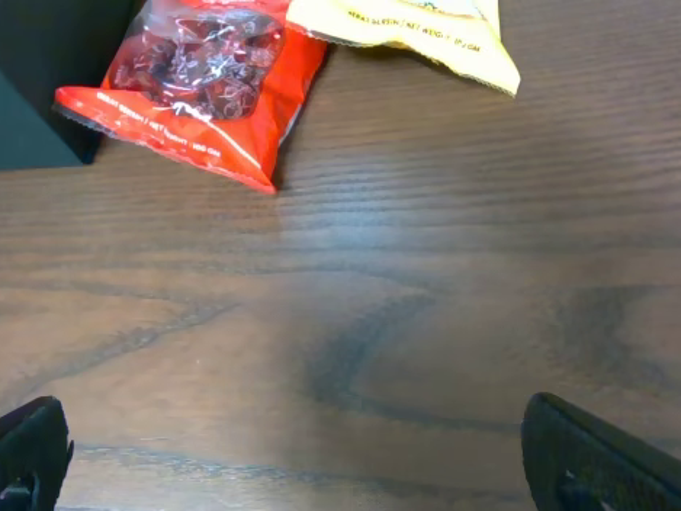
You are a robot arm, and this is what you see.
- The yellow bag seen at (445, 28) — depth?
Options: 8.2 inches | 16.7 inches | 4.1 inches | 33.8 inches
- 8.2 inches
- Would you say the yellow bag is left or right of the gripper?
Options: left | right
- right
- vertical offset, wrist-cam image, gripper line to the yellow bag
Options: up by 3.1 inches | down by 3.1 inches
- up by 3.1 inches
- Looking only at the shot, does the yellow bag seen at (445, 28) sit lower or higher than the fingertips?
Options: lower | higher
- higher
